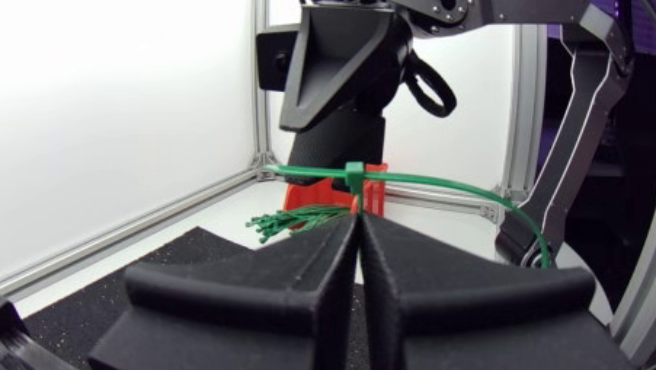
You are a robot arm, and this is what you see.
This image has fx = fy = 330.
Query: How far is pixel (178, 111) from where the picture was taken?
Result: 73.8 centimeters
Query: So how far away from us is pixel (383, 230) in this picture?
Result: 8.6 centimeters
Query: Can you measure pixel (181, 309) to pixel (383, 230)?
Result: 5.7 centimeters
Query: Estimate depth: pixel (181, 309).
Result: 4.3 centimeters
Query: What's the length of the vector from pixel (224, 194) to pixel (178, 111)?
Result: 25.9 centimeters
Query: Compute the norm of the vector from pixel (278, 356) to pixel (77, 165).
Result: 69.9 centimeters
